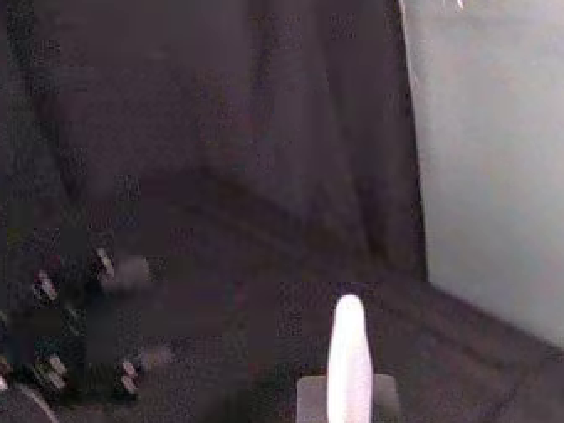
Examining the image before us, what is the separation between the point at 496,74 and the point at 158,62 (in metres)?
0.440

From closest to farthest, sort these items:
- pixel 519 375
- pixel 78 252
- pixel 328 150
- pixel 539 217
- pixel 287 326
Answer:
pixel 519 375 < pixel 287 326 < pixel 78 252 < pixel 539 217 < pixel 328 150

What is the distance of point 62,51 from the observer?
819 mm

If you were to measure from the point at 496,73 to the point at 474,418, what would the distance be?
48.9cm

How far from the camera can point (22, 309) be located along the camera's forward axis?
0.442 meters

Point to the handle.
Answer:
(349, 365)

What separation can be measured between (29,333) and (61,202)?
1.638 ft

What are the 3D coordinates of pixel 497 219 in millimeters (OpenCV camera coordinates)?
(301, 10, 917)

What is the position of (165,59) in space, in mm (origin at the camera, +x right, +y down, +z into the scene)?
(-156, -204, 876)

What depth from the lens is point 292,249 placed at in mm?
706

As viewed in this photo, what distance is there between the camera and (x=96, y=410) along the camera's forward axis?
0.544 metres

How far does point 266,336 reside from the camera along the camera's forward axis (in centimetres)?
58.6

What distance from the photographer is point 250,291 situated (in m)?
0.648

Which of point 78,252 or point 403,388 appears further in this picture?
point 78,252

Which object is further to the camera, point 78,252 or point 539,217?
point 539,217

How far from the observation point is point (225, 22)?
873mm

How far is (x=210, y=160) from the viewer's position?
0.965 metres

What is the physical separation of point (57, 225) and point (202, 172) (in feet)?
0.674
